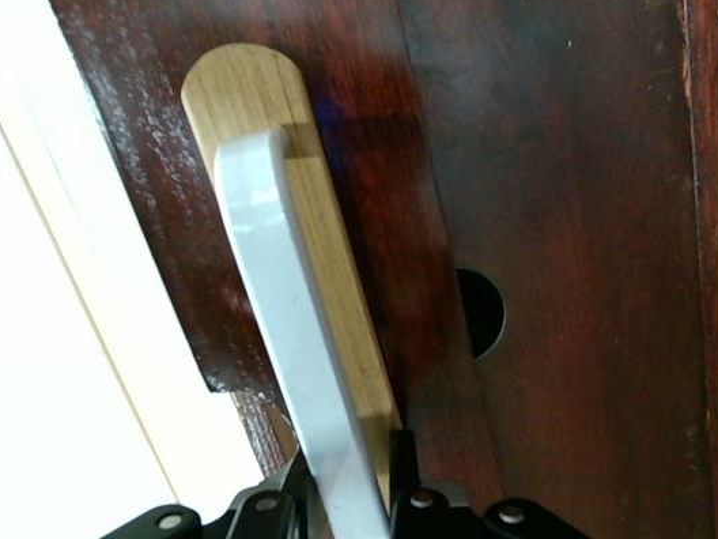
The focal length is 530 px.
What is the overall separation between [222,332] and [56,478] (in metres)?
0.15

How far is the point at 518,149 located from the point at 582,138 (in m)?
0.02

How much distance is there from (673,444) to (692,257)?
0.290 feet

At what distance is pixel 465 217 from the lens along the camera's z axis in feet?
0.64

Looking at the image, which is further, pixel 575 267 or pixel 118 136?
pixel 575 267

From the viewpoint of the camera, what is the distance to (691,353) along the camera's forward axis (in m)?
0.21

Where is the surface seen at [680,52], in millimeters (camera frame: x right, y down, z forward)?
(112, -75, 174)

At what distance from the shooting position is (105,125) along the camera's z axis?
13.2cm

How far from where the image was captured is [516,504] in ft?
0.36

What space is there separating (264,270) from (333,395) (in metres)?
0.03

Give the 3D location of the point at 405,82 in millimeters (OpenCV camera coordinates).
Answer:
(12, -46, 130)

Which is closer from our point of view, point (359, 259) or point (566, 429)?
point (359, 259)

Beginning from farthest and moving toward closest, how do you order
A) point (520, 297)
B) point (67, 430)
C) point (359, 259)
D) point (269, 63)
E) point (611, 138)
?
1. point (67, 430)
2. point (520, 297)
3. point (611, 138)
4. point (359, 259)
5. point (269, 63)

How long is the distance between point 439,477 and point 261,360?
68 mm

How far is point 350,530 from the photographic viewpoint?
13.4 centimetres

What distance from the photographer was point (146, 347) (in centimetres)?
21.7

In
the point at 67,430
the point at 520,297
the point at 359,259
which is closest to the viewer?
the point at 359,259

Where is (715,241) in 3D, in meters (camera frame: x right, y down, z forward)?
(0.140, -0.011, 0.197)

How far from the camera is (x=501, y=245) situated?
19.8 centimetres

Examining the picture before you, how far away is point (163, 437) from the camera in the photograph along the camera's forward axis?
23.2cm

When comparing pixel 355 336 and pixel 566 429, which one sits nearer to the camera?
pixel 355 336

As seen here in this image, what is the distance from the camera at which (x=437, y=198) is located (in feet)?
0.46

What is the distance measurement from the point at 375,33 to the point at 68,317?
0.17 m
